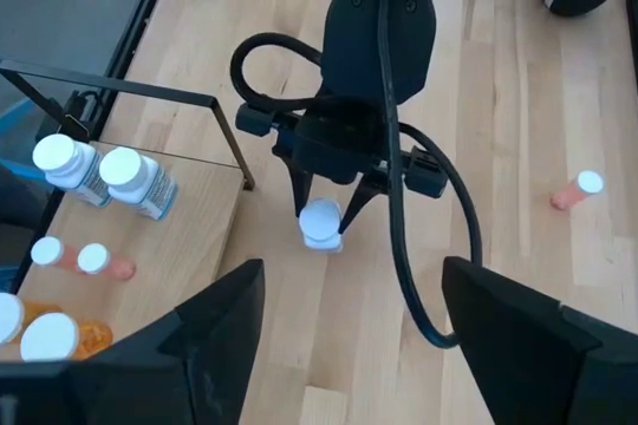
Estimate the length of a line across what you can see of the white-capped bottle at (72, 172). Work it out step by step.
Physical size ≈ 5.0 cm
Edges: (64, 189), (86, 144)
Size in the image = √((86 − 64)² + (189 − 144)²) = 50 px
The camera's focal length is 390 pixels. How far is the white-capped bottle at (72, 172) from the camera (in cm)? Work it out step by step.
Depth = focal length × physical size ÷ size in the image = 390 × 5.0 ÷ 50 = 39.0 cm
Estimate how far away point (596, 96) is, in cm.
51.7
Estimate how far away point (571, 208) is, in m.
0.465
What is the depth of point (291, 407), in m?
0.399
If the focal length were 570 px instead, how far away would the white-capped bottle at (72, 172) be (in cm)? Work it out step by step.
Depth = focal length × physical size ÷ size in the image = 570 × 5.0 ÷ 50 = 57.0 cm
